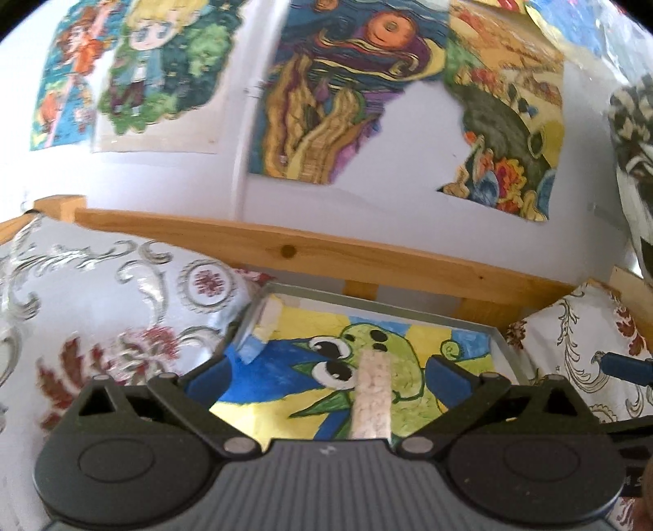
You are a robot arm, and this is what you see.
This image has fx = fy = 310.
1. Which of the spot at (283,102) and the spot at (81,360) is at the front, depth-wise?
spot at (81,360)
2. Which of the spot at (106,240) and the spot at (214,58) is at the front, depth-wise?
spot at (106,240)
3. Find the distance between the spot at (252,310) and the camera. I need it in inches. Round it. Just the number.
14
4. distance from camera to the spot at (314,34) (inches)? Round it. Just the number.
13
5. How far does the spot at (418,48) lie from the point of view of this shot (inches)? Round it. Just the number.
14
